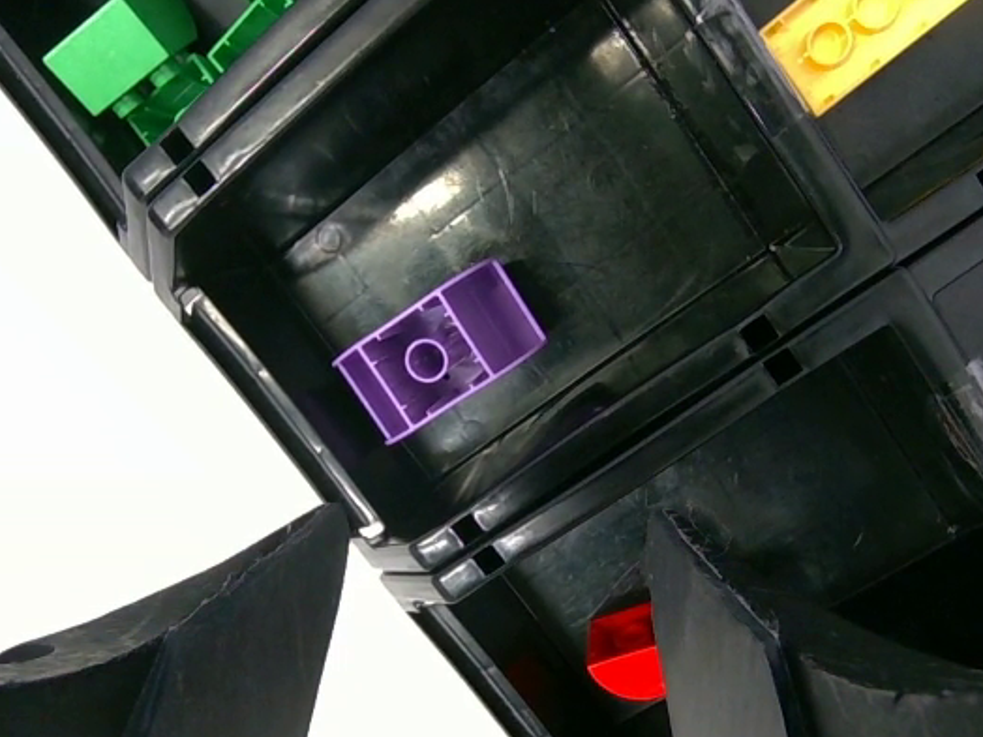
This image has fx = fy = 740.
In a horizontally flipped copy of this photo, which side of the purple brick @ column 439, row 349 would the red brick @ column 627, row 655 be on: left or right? left
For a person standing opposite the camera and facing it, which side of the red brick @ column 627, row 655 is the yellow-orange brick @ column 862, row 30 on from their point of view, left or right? left
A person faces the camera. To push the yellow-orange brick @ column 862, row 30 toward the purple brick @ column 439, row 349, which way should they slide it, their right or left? right
